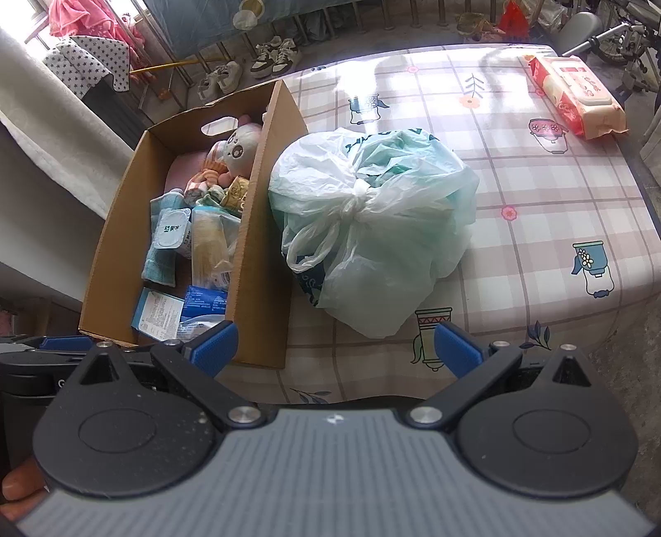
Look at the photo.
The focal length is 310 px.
Question: How far does the camera sit from the point at (422, 215)? No need to be exact. Reply in plain English.
Answer: Approximately 27 cm.

Question: I need to know if the point at (255, 191) is closer than 50 cm to the camera.
Answer: yep

Question: Along the viewing direction, how far away is the point at (308, 146)? No need to be exact. Reply in plain English.
Answer: About 33 cm.

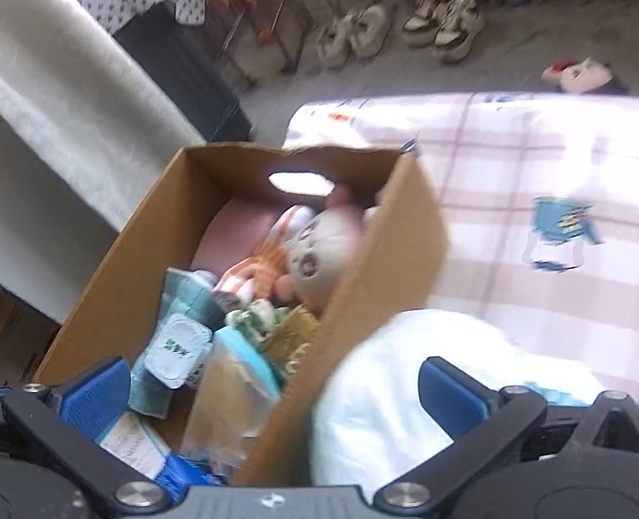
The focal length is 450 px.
Question: How far does the camera sit from the point at (202, 393)? No need to be exact. Reply in plain English.
Answer: Approximately 39 cm.

Question: I need to know if the point at (608, 325) is closer than 60 cm to the camera.
Answer: yep

Question: Along the viewing direction, how far away is the point at (320, 418)? No need to be exact. Reply in plain English.
Answer: About 26 cm.

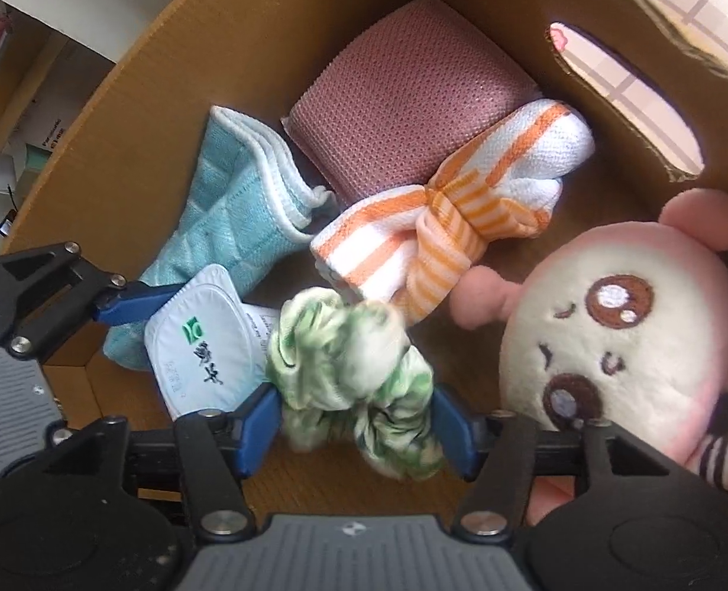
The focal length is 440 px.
Question: How far does the camera sit from the point at (350, 360)? No need to be exact. Reply in plain English.
Answer: Approximately 12 cm.

Question: I need to know if the point at (280, 36) is closer than 30 cm to the camera.
Answer: yep

Question: Along the viewing direction, how far away is the point at (244, 150)? No need to be exact. Reply in plain English.
Answer: About 20 cm.

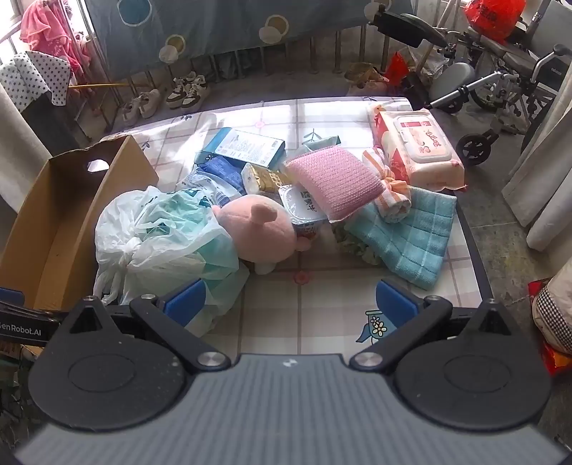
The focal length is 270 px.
Question: How far does the camera sit from the point at (292, 220)? No need to be exact. Reply in plain English.
Answer: Approximately 30 cm.

Question: I need to know if the point at (308, 205) is closer than 14 cm to the camera.
Answer: nope

Question: Along the viewing direction, how far away is the point at (404, 33)? No need to be exact. Reply in plain English.
Answer: About 78 cm.

